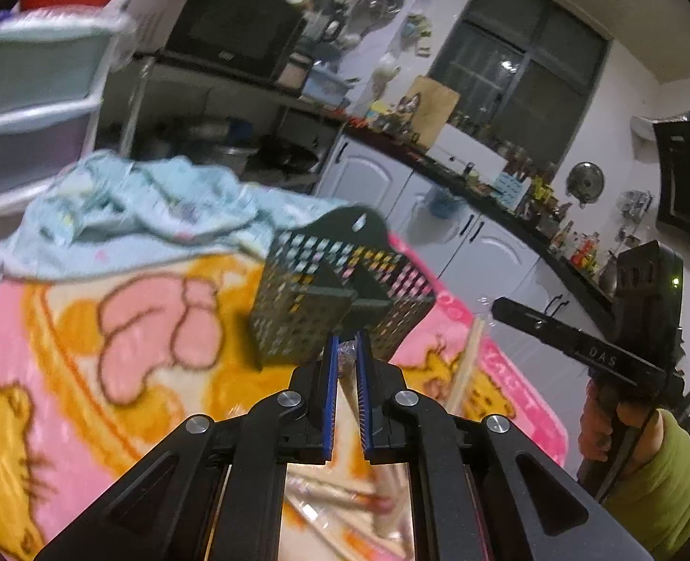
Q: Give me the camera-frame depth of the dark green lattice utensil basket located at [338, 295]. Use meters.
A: 0.247 m
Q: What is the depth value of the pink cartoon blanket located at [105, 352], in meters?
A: 0.193 m
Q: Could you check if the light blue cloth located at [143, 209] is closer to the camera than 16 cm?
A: no
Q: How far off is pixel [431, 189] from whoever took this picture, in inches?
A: 53.3 in
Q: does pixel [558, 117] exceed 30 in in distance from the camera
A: yes
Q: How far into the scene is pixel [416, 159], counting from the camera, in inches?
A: 54.3 in
